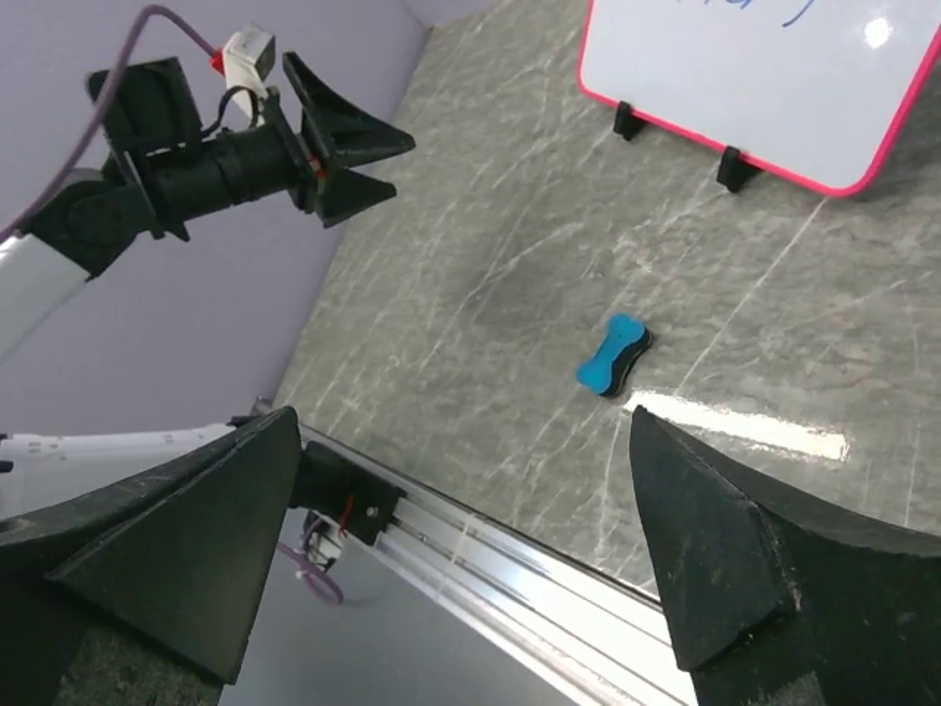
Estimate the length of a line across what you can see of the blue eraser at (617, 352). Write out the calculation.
Actual size ≈ 7.1 cm
Edge pixels: (593, 390), (638, 321)
Size in pixels = √((638 - 593)² + (390 - 321)²) = 82 px
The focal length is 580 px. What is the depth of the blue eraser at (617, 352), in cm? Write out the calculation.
Distance from the camera = focal length × actual size / size in pixels = 580 × 7.1 / 82 = 50.2 cm
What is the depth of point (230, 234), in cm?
84.8
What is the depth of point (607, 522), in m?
0.469
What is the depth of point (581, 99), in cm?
67.6
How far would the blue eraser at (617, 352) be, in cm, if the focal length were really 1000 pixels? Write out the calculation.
Distance from the camera = focal length × actual size / size in pixels = 1000 × 7.1 / 82 = 86.6 cm
